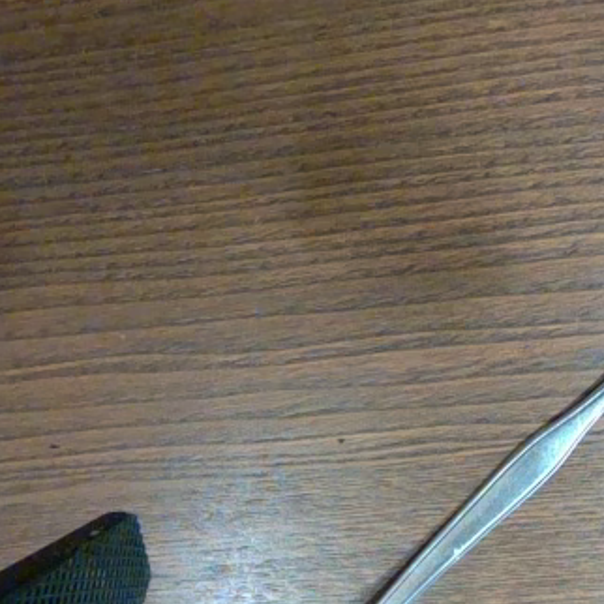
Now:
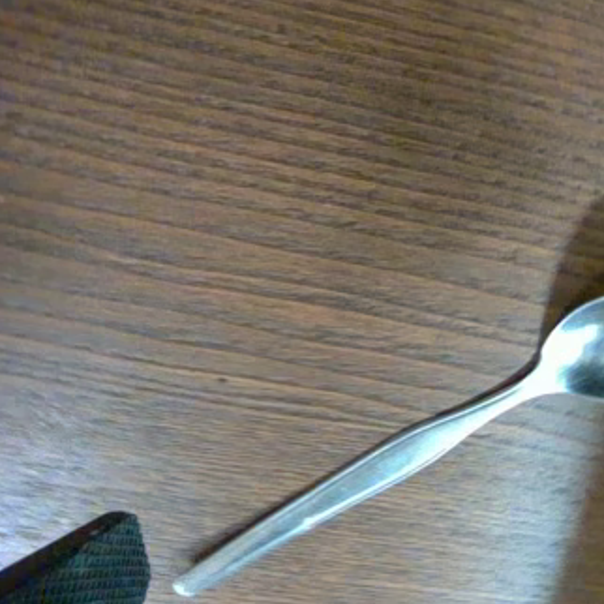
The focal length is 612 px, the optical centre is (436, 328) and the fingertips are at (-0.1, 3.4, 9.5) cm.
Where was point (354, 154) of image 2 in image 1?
[393, 204]
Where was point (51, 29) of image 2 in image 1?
[120, 186]
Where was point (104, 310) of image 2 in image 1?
[226, 405]
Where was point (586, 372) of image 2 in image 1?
out of view
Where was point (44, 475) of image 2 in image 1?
[220, 558]
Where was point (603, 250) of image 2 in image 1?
out of view
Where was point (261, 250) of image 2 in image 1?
[339, 315]
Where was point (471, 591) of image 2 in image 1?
out of view
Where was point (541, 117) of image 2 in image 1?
[557, 109]
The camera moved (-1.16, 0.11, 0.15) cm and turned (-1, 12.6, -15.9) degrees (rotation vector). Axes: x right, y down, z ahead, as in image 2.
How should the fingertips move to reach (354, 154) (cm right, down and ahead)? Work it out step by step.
Same point in image 1: (393, 204)
Lens distortion: small
Without the rotation = (393, 204) rotated by (1, -12.6, 15.9) degrees = (294, 162)
Parallax in x = 294 - 354 = -60 px
Pixels from centre = 294 - 436 = -142 px
Depth = (focal length * move right - pixels from centre * move ahead) / parallax = (612 * (-1.16) - (-142) * 0.15) / (-60) = (-709.92 - (-21.3)) / (-60) = -688.62 / (-60) = 11.5 cm
Right of the camera = (x - centre x) * depth / focal length = (354 - 436) * 11.5 / 612 = -1.5 cm
Down from the camera = (y - centre y) * depth / focal length = (154 - 328) * 11.5 / 612 = -3.3 cm
Offset = (right, down, depth) - fingertips = (-1.5, -3.3, 11.5) - (-0.1, 3.4, 9.5) = (-1.4, -6.7, 2.0) cm
Is that point where the fingertips would close? no
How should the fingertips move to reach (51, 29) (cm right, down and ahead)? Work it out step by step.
Same point in image 1: (120, 186)
Lens distortion: small
Without the rotation = (120, 186) rotated by (1, -12.6, 15.9) degrees = (-12, 39)
Parallax in x = -12 - 51 = -63 px
Pixels from centre = -12 - 436 = -448 px
Depth = (focal length * move right - pixels from centre * move ahead) / parallax = (612 * (-1.16) - (-448) * 0.15) / (-63) = (-709.92 - (-67.2)) / (-63) = -642.72 / (-63) = 10.2 cm
Right of the camera = (x - centre x) * depth / focal length = (51 - 436) * 10.2 / 612 = -6.4 cm
Down from the camera = (y - centre y) * depth / focal length = (29 - 328) * 10.2 / 612 = -5.0 cm
Offset = (right, down, depth) - fingertips = (-6.4, -5.0, 10.2) - (-0.1, 3.4, 9.5) = (-6.3, -8.4, 0.7) cm
Is that point where the fingertips would close? no
